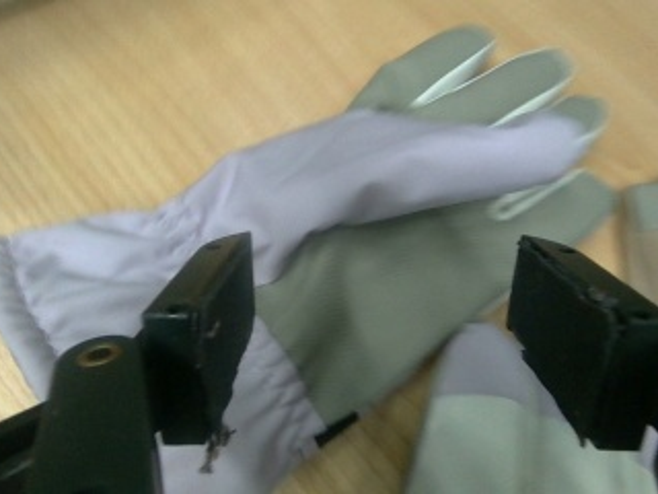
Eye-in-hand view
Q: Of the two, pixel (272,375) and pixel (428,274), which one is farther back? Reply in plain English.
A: Depth comparison of pixel (272,375) and pixel (428,274): the farther is pixel (428,274).
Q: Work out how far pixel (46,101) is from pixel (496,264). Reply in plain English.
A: From pixel (46,101) to pixel (496,264) it is 7.9in.
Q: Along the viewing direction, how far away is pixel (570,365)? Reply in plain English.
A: From the lens, pixel (570,365) is about 3.0in away.
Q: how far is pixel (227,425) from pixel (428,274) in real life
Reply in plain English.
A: Straight-line distance, pixel (428,274) to pixel (227,425): 3.2in.
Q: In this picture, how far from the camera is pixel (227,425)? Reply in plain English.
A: The distance between the lens and pixel (227,425) is 4.8in.
